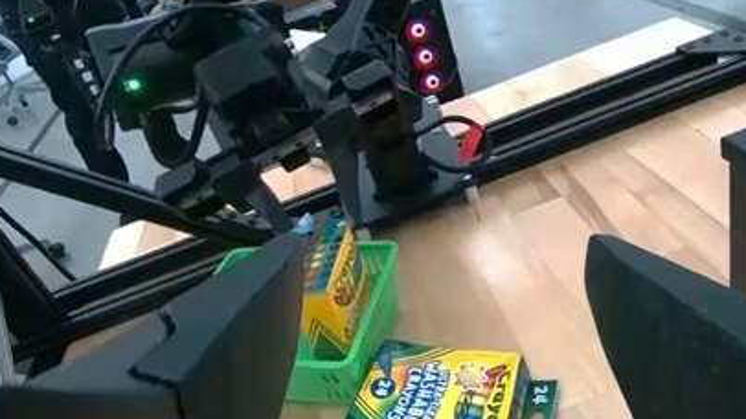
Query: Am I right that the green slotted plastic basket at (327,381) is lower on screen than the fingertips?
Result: Yes
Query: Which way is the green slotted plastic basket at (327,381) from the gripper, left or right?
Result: Left
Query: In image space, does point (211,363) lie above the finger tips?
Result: No
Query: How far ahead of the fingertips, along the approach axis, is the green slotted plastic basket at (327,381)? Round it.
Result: 0.21 m
